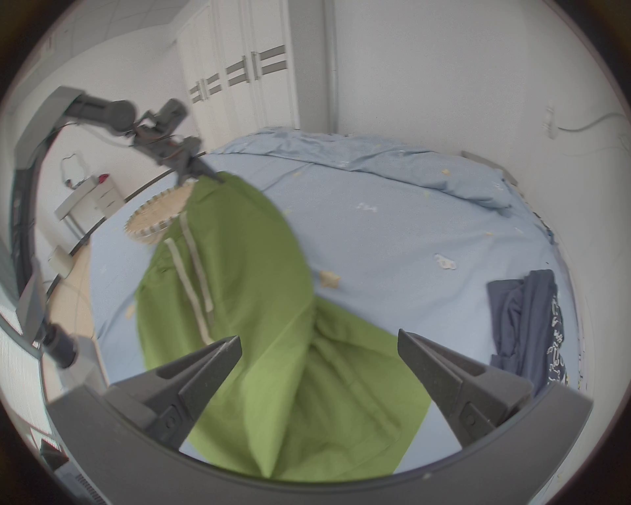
1. whether the point at (377, 376) is farther from the viewer than the point at (392, 326)
True or false?
false
2. quick q: the point at (388, 308) farther from cam than the point at (414, 267)? True or false?
false
3. Tell me the distance between the point at (341, 354) and the point at (286, 138). Give it in centimetres. Answer in a sentence.
The distance is about 92.1 cm.
4. I need to know which of the point at (464, 329) and the point at (286, 138) is farther from the camera. Tell me briefly.
Probably the point at (286, 138).
5. Work out how far the point at (341, 354) is from the camera's viewpoint. Give it in centimetres. Tell me briefly.
Estimated at 19.3 cm.
6. What's the 3D distance the point at (464, 329) to the point at (392, 326), in centimetres? Answer in a sentence.
My estimate is 12.9 cm.
